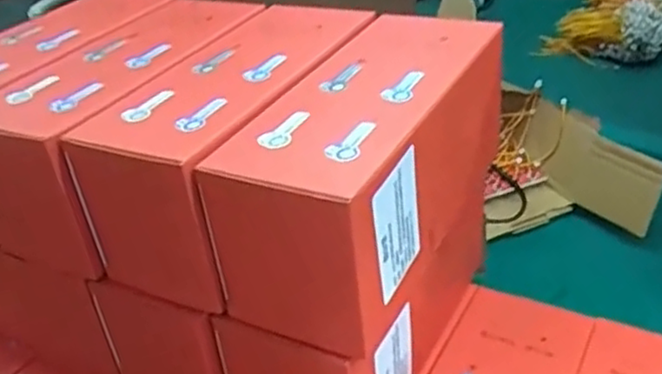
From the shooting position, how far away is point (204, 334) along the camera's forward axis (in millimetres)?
344

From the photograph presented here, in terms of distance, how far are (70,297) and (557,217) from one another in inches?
17.02

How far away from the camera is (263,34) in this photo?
0.405m

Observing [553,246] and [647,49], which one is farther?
[647,49]

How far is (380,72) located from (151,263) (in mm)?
143

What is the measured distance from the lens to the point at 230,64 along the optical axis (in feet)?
1.211

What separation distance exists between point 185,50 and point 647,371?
31.0 cm

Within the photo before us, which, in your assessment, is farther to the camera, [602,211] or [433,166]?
[602,211]

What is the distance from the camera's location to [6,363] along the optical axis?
430 mm

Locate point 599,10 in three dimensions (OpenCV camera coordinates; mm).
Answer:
(360, -236, 931)

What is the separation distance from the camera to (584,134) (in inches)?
24.39

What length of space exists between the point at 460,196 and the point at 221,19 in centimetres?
18.2

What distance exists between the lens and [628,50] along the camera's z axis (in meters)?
0.856

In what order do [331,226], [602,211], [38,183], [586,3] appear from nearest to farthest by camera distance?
[331,226], [38,183], [602,211], [586,3]

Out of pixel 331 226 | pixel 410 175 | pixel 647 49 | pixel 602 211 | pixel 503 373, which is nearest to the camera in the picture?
pixel 331 226

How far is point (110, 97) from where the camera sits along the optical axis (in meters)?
0.345

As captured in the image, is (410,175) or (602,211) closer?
(410,175)

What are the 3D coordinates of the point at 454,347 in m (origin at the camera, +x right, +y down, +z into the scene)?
(0.073, 0.095, 0.409)

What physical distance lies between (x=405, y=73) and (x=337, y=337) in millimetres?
128

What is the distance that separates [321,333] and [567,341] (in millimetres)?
173

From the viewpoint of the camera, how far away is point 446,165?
0.339 meters

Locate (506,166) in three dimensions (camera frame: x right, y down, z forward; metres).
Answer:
(0.171, -0.020, 0.672)

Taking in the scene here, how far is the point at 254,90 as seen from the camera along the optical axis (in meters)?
0.335
